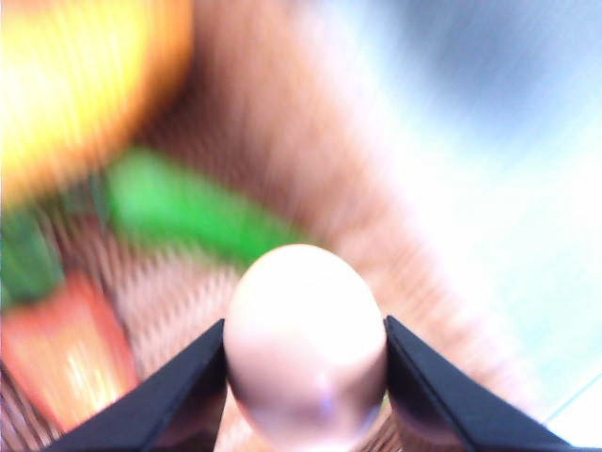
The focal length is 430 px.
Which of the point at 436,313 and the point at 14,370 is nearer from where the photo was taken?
the point at 14,370

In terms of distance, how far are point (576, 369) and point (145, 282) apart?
0.251 metres

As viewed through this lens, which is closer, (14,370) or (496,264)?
(14,370)

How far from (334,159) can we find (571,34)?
0.186 metres

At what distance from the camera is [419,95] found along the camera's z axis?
24.0 cm

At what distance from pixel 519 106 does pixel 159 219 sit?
210 mm

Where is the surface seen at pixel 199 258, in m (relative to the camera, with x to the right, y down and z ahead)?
(-0.055, 0.016, 0.209)

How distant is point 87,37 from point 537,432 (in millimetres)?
180

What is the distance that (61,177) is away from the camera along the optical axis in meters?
0.177

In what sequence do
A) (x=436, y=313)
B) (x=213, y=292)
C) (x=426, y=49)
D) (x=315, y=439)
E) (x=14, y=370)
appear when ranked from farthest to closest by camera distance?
1. (x=426, y=49)
2. (x=213, y=292)
3. (x=436, y=313)
4. (x=14, y=370)
5. (x=315, y=439)

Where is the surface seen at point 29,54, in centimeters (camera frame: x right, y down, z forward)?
(-10.0, -6.1, 15.1)

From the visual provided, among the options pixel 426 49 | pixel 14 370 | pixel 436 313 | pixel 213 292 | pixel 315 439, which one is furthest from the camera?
pixel 426 49

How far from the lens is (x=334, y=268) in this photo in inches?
4.10

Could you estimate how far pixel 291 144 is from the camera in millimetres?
195

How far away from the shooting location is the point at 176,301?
20.6 centimetres

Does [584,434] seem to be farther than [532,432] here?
Yes

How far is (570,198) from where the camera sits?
25.8 centimetres

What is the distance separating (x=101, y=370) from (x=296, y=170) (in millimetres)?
116

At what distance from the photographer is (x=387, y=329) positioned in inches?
4.60

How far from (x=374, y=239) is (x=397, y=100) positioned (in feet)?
0.301

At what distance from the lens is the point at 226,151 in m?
0.212

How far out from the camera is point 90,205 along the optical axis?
187 mm

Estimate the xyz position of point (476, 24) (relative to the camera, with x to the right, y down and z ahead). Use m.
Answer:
(0.094, -0.115, 0.247)
